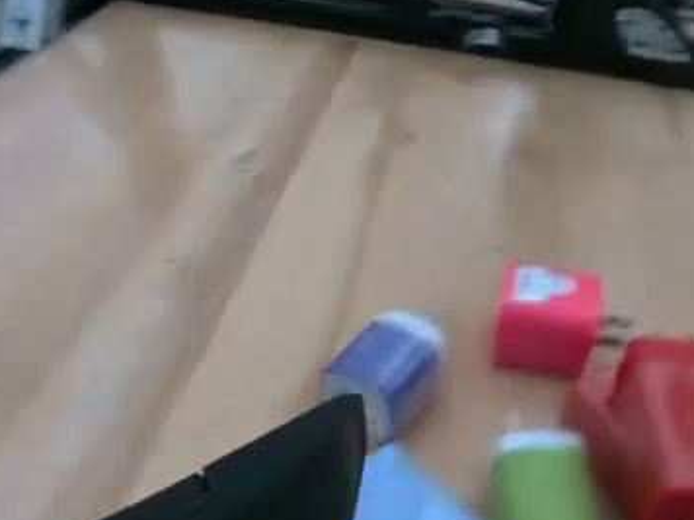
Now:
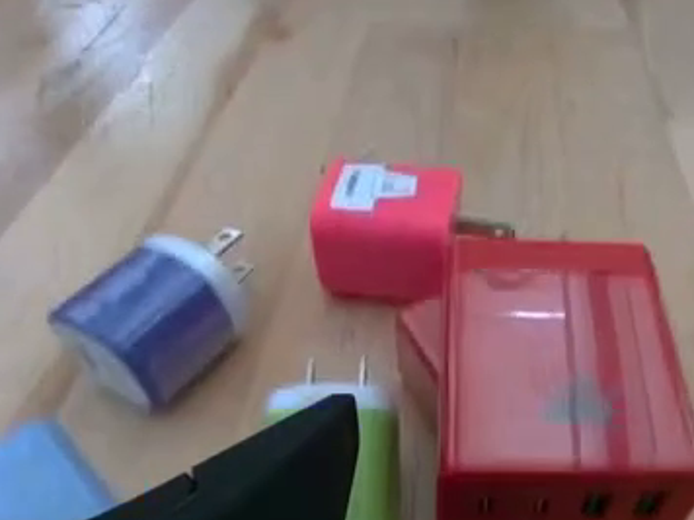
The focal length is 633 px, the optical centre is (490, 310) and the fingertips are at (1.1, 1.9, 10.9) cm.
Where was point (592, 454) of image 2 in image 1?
out of view
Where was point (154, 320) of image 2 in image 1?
[402, 375]
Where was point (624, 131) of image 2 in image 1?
[692, 242]
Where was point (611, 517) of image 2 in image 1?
out of view
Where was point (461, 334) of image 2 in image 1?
[656, 405]
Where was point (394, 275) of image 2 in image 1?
[558, 353]
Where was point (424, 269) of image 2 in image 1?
[578, 350]
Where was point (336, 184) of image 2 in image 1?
[514, 281]
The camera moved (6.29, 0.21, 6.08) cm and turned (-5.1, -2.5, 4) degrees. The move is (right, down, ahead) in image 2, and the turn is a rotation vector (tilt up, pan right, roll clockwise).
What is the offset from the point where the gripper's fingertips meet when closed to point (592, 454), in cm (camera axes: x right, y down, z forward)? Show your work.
Same point in image 1: out of view, so can't triangulate
Estimated depth: about 10.5 cm
Right of the camera = (x - centre x) * depth / focal length = (592 - 490) * 10.5 / 633 = 1.7 cm
Down from the camera = (y - centre y) * depth / focal length = (454 - 310) * 10.5 / 633 = 2.4 cm
From the fingertips = (right, down, depth) - fingertips = (1.7, 2.4, 10.5) - (1.1, 1.9, 10.9) = (0.6, 0.5, -0.4) cm
Between the fingers? yes
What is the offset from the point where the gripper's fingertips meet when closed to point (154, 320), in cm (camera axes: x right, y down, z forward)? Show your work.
Same point in image 1: (402, 375)
Lens distortion: small
With the camera's turn undone = (402, 375) rotated by (5.1, 2.5, -4) degrees = (433, 323)
Disparity in x = 433 - 154 = 279 px
Pixels from centre = 433 - 490 = -57 px
Depth = (focal length * move right - pixels from centre * move ahead) / disparity = (633 * 6.29 - (-57) * 6.08) / 279 = (3981.57 - (-346.56)) / 279 = 4328.13 / 279 = 15.5 cm
Right of the camera = (x - centre x) * depth / focal length = (154 - 490) * 15.5 / 633 = -8.2 cm
Down from the camera = (y - centre y) * depth / focal length = (320 - 310) * 15.5 / 633 = 0.2 cm
From the fingertips = (right, down, depth) - fingertips = (-8.2, 0.2, 15.5) - (1.1, 1.9, 10.9) = (-9.3, -1.7, 4.6) cm
Between the fingers? no
